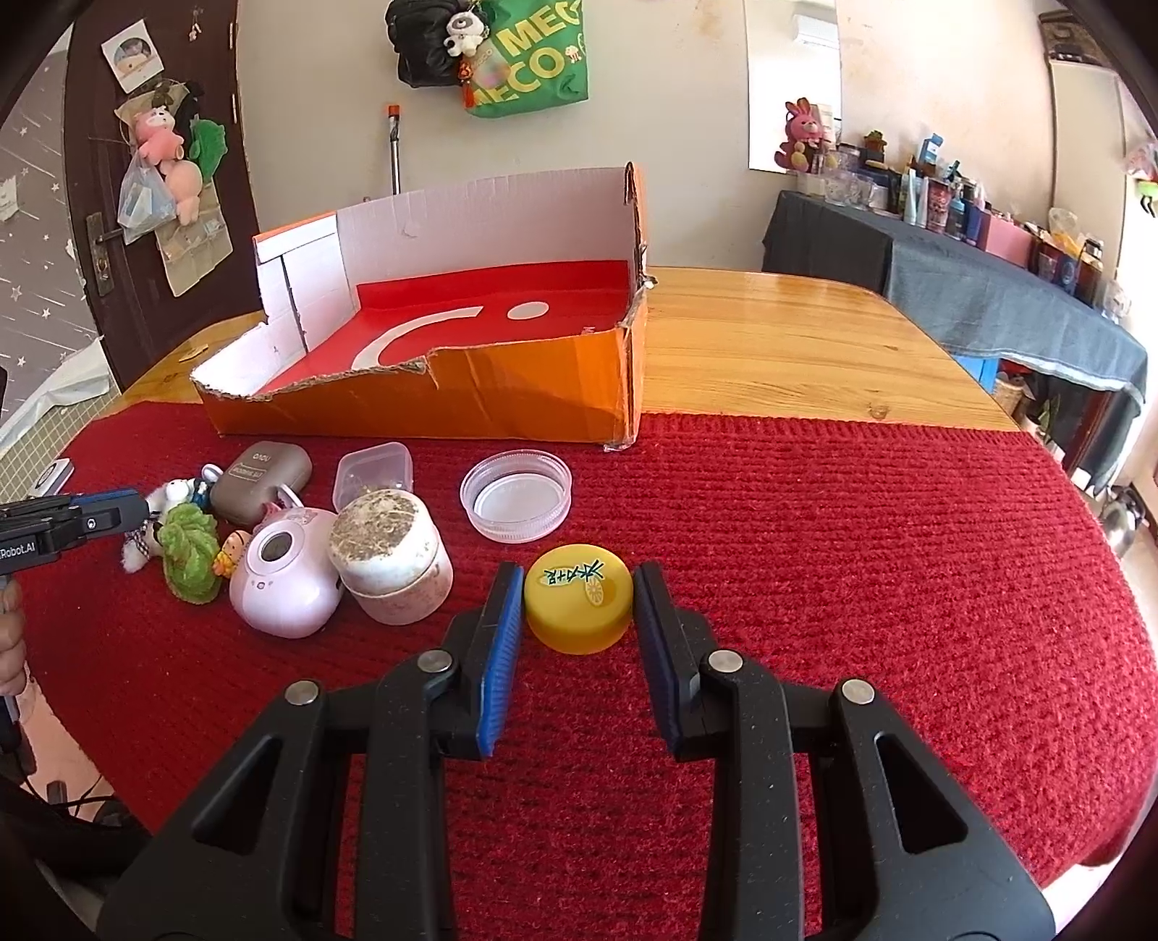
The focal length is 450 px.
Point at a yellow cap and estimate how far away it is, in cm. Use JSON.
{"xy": [577, 606], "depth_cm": 10.8}
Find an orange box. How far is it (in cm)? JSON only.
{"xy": [463, 412], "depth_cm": 18.6}
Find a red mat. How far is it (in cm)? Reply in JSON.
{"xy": [868, 549], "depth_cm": 13.7}
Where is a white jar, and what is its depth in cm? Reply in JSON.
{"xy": [389, 555], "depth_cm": 11.5}
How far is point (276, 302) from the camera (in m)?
0.280
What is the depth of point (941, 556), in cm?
12.7
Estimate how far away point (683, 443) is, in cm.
19.2
